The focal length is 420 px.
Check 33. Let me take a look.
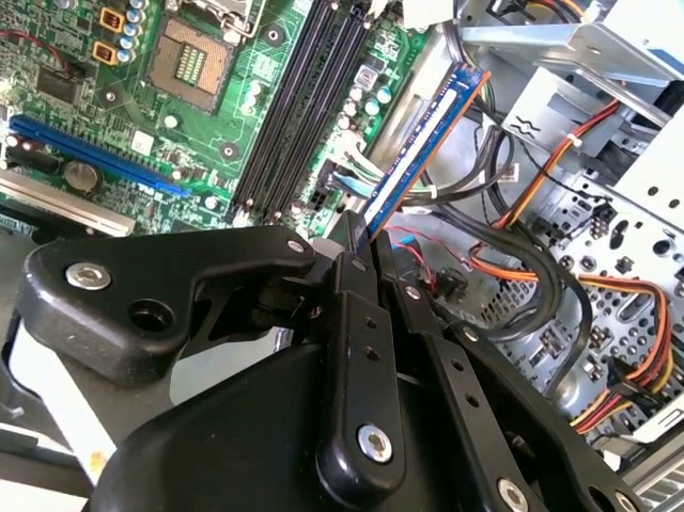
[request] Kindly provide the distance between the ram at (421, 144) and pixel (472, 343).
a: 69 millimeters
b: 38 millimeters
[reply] a
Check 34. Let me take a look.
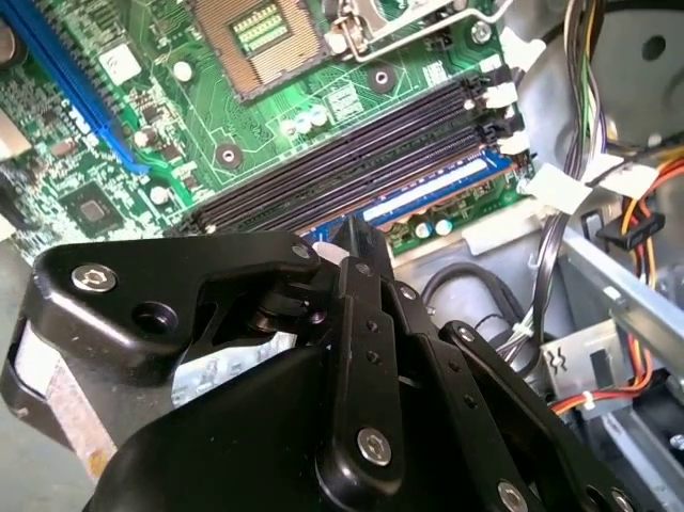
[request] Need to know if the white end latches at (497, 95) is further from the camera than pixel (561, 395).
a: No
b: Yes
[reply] a
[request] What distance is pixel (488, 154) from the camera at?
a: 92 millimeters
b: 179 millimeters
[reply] b
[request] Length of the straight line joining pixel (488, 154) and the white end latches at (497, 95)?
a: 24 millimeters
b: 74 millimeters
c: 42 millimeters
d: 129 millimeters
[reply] a
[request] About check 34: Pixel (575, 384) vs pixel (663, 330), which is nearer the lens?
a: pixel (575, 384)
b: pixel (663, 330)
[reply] b
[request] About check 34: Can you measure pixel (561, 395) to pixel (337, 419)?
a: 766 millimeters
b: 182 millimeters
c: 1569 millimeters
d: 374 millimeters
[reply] b
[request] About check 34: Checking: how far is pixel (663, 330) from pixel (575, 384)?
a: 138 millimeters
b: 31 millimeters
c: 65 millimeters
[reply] c
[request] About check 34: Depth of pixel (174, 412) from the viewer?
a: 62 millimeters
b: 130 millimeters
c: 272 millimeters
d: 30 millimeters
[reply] a
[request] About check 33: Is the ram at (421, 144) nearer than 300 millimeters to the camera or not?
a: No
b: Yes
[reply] b
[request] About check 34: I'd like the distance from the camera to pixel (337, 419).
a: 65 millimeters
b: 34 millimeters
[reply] a
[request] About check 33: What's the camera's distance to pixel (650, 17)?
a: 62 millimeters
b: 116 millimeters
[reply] b
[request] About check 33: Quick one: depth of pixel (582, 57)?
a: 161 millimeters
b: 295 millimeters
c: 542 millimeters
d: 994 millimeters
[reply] a
